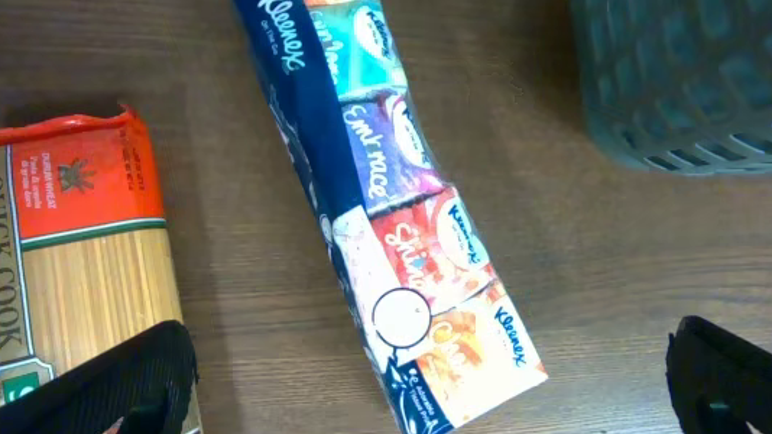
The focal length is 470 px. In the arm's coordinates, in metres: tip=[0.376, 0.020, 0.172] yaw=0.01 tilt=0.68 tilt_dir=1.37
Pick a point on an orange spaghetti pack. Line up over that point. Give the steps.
Orange spaghetti pack: pixel (75, 272)
Spot straight below the gripper: (394, 310)
Error right in the picture ~ -0.148 m
Error up in the picture ~ 0.015 m
Picture right, in the arm's axes = (cos(yaw), sin(yaw)) = (cos(0.01), sin(0.01)) = (1.000, 0.010)
Picture up, in the arm's axes = (-sin(yaw), cos(yaw)) = (-0.010, 1.000)
Move = error right * picture right + error up * picture up = -0.148 * (1.000, 0.010) + 0.015 * (-0.010, 1.000) = (-0.148, 0.014) m
Goal = tip + move = (0.376, 0.020) + (-0.148, 0.014) = (0.228, 0.034) m
Distance to move = sqrt((-0.148)**2 + 0.014**2) = 0.149 m
Lined up before moving (within 0.02 m)? 0.149 >= 0.02, so no
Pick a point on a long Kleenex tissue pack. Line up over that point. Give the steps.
Long Kleenex tissue pack: pixel (448, 347)
Spot straight below the gripper: (394, 310)
Error right in the picture ~ 0.025 m
Error up in the picture ~ -0.017 m
Picture right, in the arm's axes = (cos(yaw), sin(yaw)) = (cos(0.01), sin(0.01)) = (1.000, 0.010)
Picture up, in the arm's axes = (-sin(yaw), cos(yaw)) = (-0.010, 1.000)
Move = error right * picture right + error up * picture up = 0.025 * (1.000, 0.010) + (-0.017) * (-0.010, 1.000) = (0.025, -0.017) m
Goal = tip + move = (0.376, 0.020) + (0.025, -0.017) = (0.401, 0.003) m
Distance to move = sqrt(0.025**2 + (-0.017)**2) = 0.030 m
Lined up before moving (within 0.02 m)? 0.030 >= 0.02, so no
